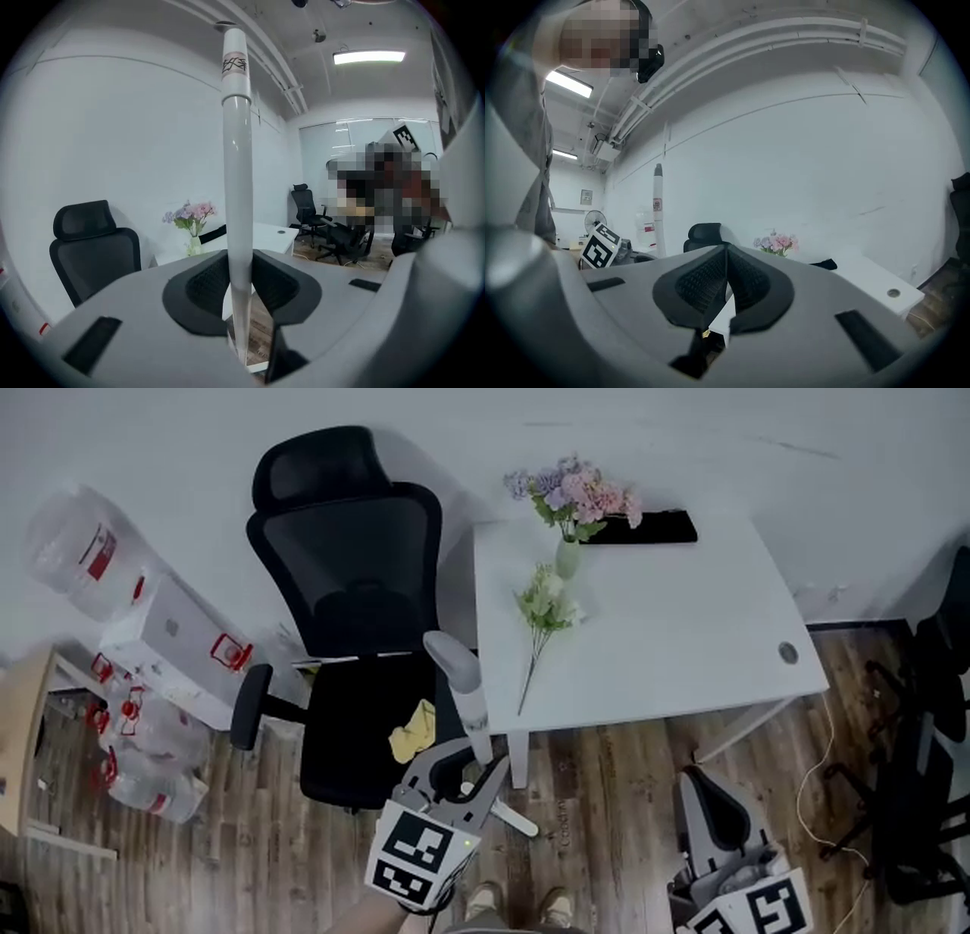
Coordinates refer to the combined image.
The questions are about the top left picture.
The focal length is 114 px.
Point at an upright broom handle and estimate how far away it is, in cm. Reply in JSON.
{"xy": [236, 151], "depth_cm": 7.9}
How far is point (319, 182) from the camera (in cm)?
207.5
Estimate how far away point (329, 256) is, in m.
1.212
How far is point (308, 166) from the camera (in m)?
2.183
